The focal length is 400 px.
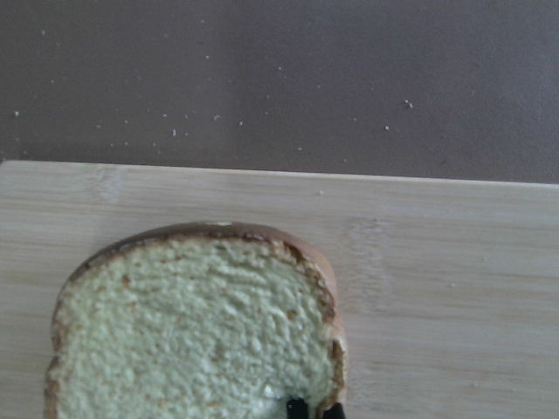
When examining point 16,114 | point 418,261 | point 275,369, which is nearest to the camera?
point 275,369

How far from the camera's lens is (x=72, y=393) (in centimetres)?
14.3

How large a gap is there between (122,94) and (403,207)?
0.138 m

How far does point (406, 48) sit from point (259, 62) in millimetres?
66

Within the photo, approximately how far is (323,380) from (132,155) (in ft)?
0.426

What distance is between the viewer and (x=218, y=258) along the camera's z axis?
142 millimetres

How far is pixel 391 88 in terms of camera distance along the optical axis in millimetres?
179

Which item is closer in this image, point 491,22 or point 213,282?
point 213,282

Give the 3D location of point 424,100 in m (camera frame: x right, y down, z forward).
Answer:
(0.064, -0.047, 0.178)

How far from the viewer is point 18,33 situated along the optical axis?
0.641ft

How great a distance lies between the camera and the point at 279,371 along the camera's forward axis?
13.9 cm

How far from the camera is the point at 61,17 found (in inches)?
7.62

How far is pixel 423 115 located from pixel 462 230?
5.3 cm

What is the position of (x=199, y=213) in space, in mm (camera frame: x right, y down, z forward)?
(-34, 2, 171)

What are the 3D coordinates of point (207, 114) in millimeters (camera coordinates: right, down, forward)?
(-34, -43, 187)

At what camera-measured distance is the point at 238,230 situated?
0.477 feet

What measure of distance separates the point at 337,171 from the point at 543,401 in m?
0.123

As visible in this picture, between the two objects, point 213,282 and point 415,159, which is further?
point 415,159

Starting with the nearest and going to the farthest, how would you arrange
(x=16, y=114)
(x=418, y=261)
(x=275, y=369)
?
(x=275, y=369) → (x=418, y=261) → (x=16, y=114)

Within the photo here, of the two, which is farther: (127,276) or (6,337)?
(6,337)

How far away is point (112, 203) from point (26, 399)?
0.093m

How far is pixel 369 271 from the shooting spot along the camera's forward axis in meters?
0.164

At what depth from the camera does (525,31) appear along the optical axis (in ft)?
0.571
